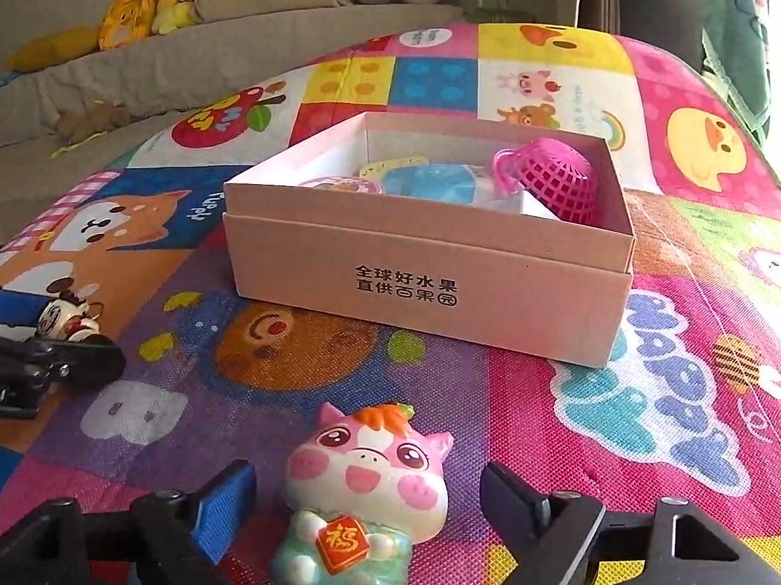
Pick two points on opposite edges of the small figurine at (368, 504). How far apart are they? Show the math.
Real span ≈ 4.2 cm
Endpoints: (284, 492), (445, 516)
Span in the image = √((445 - 284)² + (516 - 492)²) = 163 px
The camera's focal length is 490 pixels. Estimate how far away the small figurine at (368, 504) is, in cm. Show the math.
Depth = focal length × real span / span in the image = 490 × 4.2 / 163 = 12.6 cm
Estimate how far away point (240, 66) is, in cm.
116.9
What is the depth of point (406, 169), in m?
0.311
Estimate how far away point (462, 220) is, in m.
0.195
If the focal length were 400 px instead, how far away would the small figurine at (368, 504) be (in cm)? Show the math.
Depth = focal length × real span / span in the image = 400 × 4.2 / 163 = 10.3 cm
